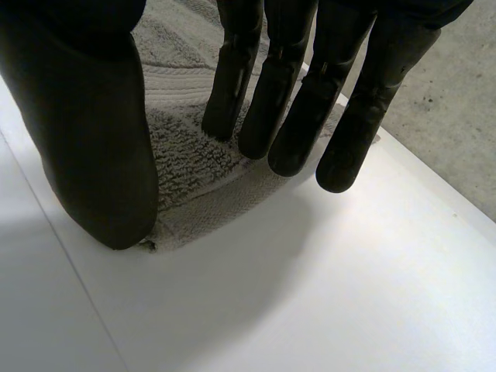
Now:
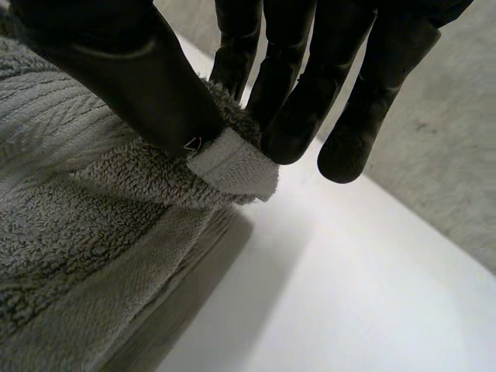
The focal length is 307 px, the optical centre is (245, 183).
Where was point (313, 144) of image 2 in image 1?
[438, 179]
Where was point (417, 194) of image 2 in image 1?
out of view
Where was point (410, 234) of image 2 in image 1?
out of view
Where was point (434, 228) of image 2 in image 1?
out of view
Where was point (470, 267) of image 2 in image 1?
out of view
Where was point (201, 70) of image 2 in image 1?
hidden
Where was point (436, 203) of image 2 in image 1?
out of view
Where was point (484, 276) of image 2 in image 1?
out of view
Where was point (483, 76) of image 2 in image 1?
out of view
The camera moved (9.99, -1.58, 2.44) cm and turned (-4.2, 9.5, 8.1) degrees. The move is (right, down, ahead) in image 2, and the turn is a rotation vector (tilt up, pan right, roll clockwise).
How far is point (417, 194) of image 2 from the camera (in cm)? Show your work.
In image 1: out of view, so can't triangulate
Estimated depth ≈ 46.8 cm
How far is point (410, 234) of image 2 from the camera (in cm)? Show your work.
In image 1: out of view, so can't triangulate
Estimated depth ≈ 38.8 cm
